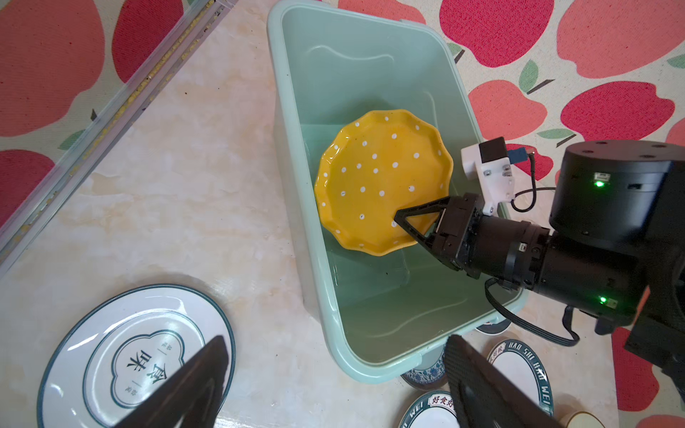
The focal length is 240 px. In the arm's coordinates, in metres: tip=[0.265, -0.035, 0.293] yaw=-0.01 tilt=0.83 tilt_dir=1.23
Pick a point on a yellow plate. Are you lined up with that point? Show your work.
Yellow plate: at (386, 165)
Where the gripper would land if lowered straight down: (268, 307)
Gap right in the image ≈ 0.133 m
Gap up in the image ≈ 0.175 m
Image right, in the arm's axes = (cos(yaw), sin(yaw)) = (cos(-0.01), sin(-0.01)) = (1.000, -0.010)
Image up, in the arm's axes = (-sin(yaw), cos(yaw)) = (0.010, 1.000)
Move = gap right × image right + gap up × image up = 0.133 × (1.000, -0.010) + 0.175 × (0.010, 1.000) = (0.135, 0.174) m
New position = tip + move = (0.265, -0.035) + (0.135, 0.174) = (0.400, 0.139) m
Length of the move = √(0.135² + 0.174²) = 0.220 m
Lined up (within 0.02 m)? 0.220 ≥ 0.02, so no
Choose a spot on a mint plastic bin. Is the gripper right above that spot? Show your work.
Mint plastic bin: at (353, 63)
Where the gripper would land if lowered straight down: (268, 307)
Gap right in the image ≈ 0.081 m
Gap up in the image ≈ 0.312 m
Image right, in the arm's axes = (cos(yaw), sin(yaw)) = (cos(-0.01), sin(-0.01)) = (1.000, -0.010)
Image up, in the arm's axes = (-sin(yaw), cos(yaw)) = (0.010, 1.000)
Move = gap right × image right + gap up × image up = 0.081 × (1.000, -0.010) + 0.312 × (0.010, 1.000) = (0.084, 0.311) m
New position = tip + move = (0.265, -0.035) + (0.084, 0.311) = (0.349, 0.276) m
Length of the move = √(0.084² + 0.311²) = 0.322 m
Lined up (within 0.02 m)? 0.322 ≥ 0.02, so no
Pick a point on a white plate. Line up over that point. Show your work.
White plate: at (431, 411)
Where the gripper would land if lowered straight down: (268, 307)
Gap right in the image ≈ 0.268 m
Gap up in the image ≈ -0.154 m
Image right, in the arm's axes = (cos(yaw), sin(yaw)) = (cos(-0.01), sin(-0.01)) = (1.000, -0.010)
Image up, in the arm's axes = (-sin(yaw), cos(yaw)) = (0.010, 1.000)
Move = gap right × image right + gap up × image up = 0.268 × (1.000, -0.010) + (-0.154) × (0.010, 1.000) = (0.266, -0.157) m
New position = tip + move = (0.265, -0.035) + (0.266, -0.157) = (0.531, -0.192) m
Length of the move = √(0.266² + (-0.157)²) = 0.309 m
Lined up to begin with (within 0.02 m)? 0.309 ≥ 0.02, so no
